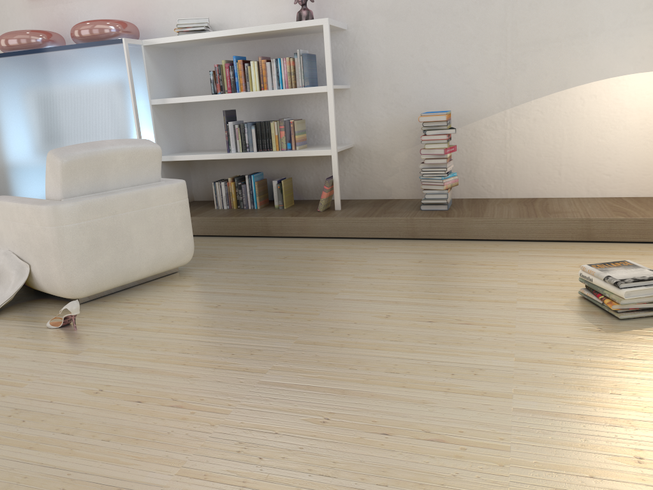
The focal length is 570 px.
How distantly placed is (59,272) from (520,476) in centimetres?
244

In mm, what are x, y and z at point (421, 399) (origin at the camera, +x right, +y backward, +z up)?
(320, -1911, -520)

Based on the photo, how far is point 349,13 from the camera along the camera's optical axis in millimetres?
4410

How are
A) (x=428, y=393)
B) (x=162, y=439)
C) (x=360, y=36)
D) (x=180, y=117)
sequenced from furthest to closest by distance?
(x=180, y=117) → (x=360, y=36) → (x=428, y=393) → (x=162, y=439)

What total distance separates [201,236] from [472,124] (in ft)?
7.56

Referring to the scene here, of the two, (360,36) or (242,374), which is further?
(360,36)

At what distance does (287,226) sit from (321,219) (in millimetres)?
279

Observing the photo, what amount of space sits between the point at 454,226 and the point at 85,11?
3892 mm

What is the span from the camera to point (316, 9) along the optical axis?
14.7 feet

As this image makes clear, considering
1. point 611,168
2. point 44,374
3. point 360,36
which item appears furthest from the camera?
point 360,36

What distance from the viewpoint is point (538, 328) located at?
2.39 m

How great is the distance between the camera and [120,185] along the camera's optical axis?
3.25 metres

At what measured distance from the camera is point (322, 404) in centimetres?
192

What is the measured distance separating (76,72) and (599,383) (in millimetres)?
4365

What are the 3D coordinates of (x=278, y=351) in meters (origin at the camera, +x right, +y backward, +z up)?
(-0.20, -2.35, -0.44)

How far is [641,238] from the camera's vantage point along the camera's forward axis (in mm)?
3507

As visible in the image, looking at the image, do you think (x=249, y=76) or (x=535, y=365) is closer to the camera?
(x=535, y=365)

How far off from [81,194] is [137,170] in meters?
0.35

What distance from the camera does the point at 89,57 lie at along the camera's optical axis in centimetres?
448

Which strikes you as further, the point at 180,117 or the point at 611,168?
the point at 180,117

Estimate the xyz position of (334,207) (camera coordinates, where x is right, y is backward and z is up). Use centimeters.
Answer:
(6, -449, 30)

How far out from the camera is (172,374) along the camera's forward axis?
222cm

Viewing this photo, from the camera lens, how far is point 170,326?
271cm
